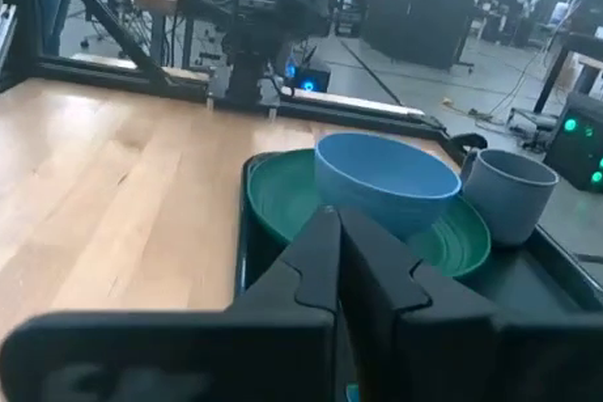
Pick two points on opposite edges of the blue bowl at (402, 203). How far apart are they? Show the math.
Physical size ≈ 14.5 cm
Opposite edges: (316, 149), (443, 210)
Size in the image = √((443 − 316)² + (210 − 149)²) = 141 px
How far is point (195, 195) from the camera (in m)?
0.459
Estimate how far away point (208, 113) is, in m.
0.692
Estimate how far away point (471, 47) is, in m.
4.840
